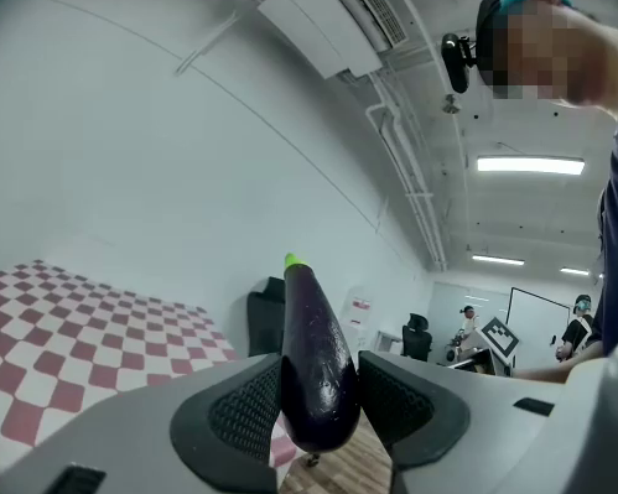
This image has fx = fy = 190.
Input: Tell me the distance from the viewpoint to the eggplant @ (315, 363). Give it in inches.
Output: About 3.8 inches.
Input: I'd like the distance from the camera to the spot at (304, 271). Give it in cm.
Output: Looks like 15.7 centimetres.
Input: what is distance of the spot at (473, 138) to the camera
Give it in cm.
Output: It's about 180.5 centimetres away.
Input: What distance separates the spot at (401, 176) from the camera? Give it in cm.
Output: I'd say 212.1 centimetres.
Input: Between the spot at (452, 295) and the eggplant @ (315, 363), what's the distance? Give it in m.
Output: Approximately 5.517 metres.
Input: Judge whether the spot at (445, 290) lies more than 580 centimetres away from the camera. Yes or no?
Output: no
